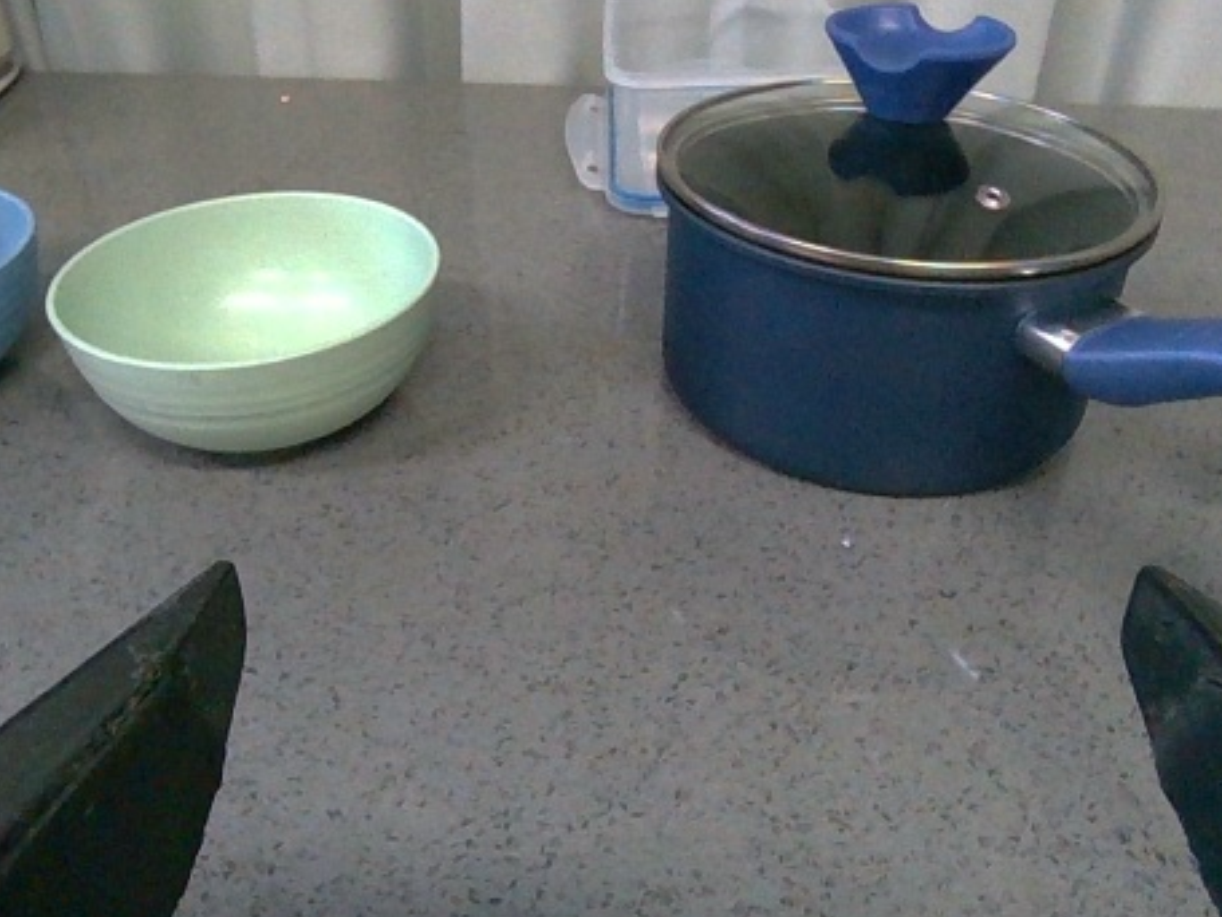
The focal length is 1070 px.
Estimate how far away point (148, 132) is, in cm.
66.0
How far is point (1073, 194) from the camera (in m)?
0.34
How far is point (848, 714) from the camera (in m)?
0.27
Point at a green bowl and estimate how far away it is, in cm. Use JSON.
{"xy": [239, 325], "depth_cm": 42.3}
